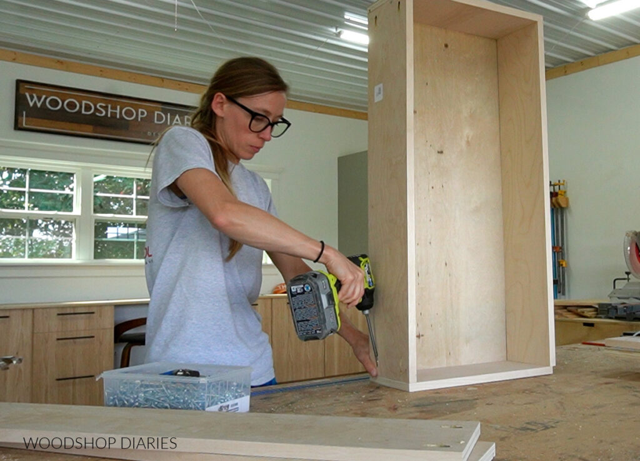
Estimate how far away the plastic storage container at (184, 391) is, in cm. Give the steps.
Edge pixels: (102, 383), (250, 390)
Physical span ≈ 28.7 cm
Apparent span = √((250 − 102)² + (390 − 383)²) = 148 px
Focal length ≈ 600 px
Distance from the camera = focal length × physical span / apparent span = 600 × 28.7 / 148 = 116.4 cm
